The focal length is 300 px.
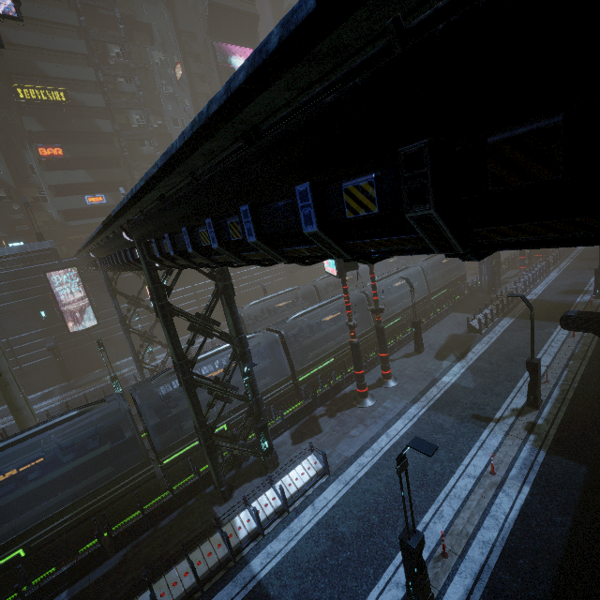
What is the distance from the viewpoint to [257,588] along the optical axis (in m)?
9.56

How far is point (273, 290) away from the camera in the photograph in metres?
46.4

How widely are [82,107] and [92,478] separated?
1768 inches

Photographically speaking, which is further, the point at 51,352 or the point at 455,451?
the point at 51,352

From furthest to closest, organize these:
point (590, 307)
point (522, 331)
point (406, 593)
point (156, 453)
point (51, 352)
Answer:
point (51, 352)
point (590, 307)
point (522, 331)
point (156, 453)
point (406, 593)

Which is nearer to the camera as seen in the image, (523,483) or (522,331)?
(523,483)

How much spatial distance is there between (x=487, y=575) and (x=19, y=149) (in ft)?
181

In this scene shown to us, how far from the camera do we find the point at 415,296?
89.0ft

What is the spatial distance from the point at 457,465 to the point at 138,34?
64.6 m

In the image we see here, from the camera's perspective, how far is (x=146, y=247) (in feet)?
31.2

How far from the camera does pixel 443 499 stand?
11.1 m

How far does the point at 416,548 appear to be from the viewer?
298 inches

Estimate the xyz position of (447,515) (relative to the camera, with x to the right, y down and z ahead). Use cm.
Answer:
(520, 758, 1057)

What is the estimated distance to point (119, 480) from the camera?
12867mm

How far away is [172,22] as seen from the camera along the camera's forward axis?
4803 centimetres

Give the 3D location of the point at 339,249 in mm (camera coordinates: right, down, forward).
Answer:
(480, -604, 3615)

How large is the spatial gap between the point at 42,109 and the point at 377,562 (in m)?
52.3

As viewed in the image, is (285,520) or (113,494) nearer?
(285,520)

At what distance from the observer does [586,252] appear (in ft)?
125

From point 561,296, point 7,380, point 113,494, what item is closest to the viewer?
point 113,494

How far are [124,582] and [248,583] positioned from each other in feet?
15.3

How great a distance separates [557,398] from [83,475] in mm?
22919

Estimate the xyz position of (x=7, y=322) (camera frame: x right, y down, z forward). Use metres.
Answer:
(-27.24, 2.06, 27.98)
